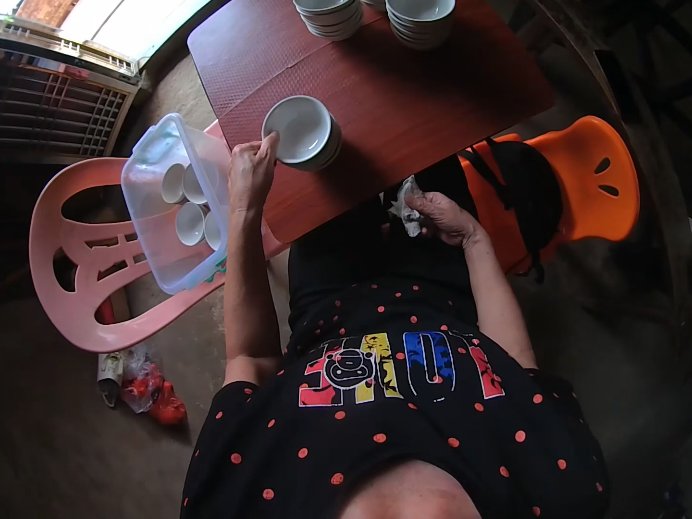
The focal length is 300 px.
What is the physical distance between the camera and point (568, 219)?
1.903ft

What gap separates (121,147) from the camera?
1.069 m

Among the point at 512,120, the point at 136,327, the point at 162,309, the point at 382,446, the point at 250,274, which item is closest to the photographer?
the point at 382,446

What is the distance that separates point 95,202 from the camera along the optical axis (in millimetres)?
1180

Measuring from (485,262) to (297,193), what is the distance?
12.87 inches

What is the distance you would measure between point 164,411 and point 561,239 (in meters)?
1.834

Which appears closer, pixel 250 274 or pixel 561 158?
pixel 250 274

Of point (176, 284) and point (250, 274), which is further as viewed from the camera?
point (176, 284)

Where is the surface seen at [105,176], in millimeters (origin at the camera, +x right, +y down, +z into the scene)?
(-626, -211, 553)

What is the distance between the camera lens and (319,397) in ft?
0.826

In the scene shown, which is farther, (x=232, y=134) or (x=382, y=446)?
(x=232, y=134)

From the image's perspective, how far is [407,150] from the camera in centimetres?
45.1

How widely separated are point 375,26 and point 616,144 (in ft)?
1.741

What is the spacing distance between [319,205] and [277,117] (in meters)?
0.172

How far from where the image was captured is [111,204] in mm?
1152

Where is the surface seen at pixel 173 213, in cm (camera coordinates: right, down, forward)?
(-40.7, -10.6, 60.4)

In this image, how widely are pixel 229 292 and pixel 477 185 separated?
620 mm

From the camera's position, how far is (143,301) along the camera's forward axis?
1223 millimetres

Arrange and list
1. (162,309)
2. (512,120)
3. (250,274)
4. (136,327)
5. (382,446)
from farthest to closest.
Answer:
(162,309) → (136,327) → (512,120) → (250,274) → (382,446)

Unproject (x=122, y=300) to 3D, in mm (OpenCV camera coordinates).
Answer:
(-1136, 212, 1173)

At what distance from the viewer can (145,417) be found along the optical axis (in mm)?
1153

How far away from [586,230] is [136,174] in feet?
3.515

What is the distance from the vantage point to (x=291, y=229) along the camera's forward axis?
0.513 meters
